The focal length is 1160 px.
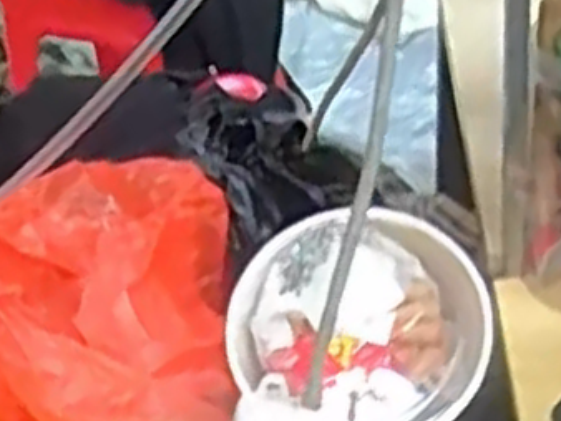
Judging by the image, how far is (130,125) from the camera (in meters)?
1.214

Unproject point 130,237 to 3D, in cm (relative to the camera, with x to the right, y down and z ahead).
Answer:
(-9.5, 1.8, 74.2)

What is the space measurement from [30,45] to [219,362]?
103.8cm

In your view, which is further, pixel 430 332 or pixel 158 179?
pixel 158 179

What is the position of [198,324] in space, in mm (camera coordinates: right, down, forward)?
(-53, 74, 755)

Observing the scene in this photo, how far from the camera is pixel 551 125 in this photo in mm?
601

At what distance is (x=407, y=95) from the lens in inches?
80.52

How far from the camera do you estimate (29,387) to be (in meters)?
0.666

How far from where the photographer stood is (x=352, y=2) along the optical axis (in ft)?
7.899

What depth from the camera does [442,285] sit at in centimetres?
68.5

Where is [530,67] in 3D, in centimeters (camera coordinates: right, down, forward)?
(12.5, -7.2, 58.3)

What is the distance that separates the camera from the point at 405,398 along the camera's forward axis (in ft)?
2.144

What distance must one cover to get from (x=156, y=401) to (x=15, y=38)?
3.604ft

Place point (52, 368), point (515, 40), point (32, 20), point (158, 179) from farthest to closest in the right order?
1. point (32, 20)
2. point (158, 179)
3. point (52, 368)
4. point (515, 40)

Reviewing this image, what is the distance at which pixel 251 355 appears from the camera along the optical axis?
0.685 metres

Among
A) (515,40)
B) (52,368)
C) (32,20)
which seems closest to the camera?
(515,40)

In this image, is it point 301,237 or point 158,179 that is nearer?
point 301,237

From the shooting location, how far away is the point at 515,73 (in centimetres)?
59.2

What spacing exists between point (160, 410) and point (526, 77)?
11.12 inches

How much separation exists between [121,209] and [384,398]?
0.857ft

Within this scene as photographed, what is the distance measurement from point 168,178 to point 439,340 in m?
0.228

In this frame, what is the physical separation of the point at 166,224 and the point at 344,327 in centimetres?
16.0
